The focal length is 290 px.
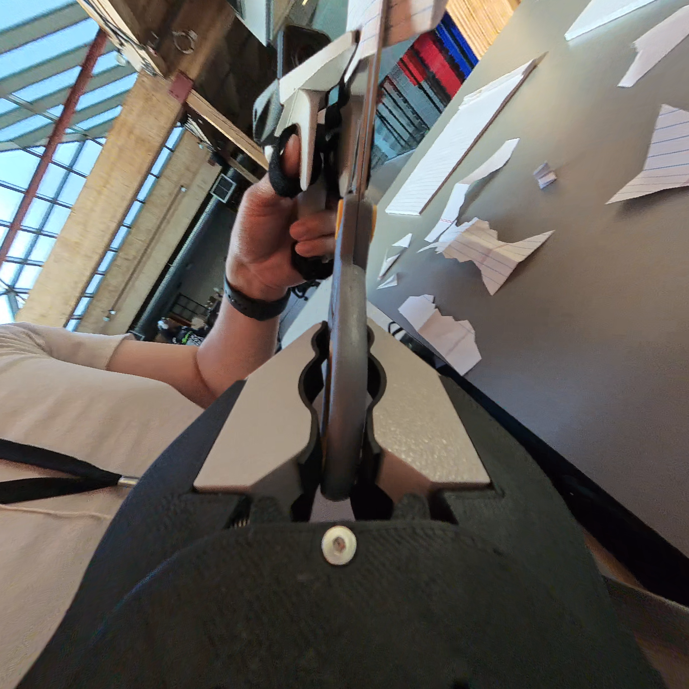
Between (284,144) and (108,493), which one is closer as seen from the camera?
(284,144)

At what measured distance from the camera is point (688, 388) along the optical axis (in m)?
0.11

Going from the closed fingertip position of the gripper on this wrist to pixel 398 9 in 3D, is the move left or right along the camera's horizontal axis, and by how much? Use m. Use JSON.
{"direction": "right", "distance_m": 0.023}

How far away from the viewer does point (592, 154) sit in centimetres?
20.2

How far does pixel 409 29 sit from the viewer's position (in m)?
0.12

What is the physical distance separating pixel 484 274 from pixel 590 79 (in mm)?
198

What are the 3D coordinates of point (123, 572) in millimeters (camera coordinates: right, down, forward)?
(-38, 40, 50)

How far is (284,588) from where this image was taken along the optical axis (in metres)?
0.04

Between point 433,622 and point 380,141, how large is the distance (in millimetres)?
5944

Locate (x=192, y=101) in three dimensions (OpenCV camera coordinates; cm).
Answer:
(-219.8, -350.3, 417.1)

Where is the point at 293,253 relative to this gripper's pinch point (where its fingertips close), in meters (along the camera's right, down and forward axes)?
(-0.043, -0.066, 0.098)

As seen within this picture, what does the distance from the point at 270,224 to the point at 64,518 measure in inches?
11.15

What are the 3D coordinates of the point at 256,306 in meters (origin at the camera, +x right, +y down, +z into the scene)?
(-0.087, -0.037, 0.283)

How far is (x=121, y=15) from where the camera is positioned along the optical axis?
8.998ft

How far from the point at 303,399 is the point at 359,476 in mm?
29

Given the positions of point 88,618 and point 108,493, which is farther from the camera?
point 108,493

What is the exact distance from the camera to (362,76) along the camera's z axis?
142 mm

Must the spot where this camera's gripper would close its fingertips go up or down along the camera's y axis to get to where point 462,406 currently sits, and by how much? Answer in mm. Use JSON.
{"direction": "down", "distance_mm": 31}

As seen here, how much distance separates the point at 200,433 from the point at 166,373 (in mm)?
373

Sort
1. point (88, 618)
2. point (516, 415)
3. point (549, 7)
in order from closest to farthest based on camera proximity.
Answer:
1. point (88, 618)
2. point (516, 415)
3. point (549, 7)

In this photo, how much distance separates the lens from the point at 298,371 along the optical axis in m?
0.10

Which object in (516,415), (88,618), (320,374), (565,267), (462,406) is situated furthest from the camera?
(565,267)

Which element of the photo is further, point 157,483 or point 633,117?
point 633,117

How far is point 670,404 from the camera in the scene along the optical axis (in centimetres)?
11.1

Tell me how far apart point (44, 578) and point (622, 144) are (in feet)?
1.58

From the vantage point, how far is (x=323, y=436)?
97 millimetres

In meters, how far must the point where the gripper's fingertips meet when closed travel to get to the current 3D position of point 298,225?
0.12
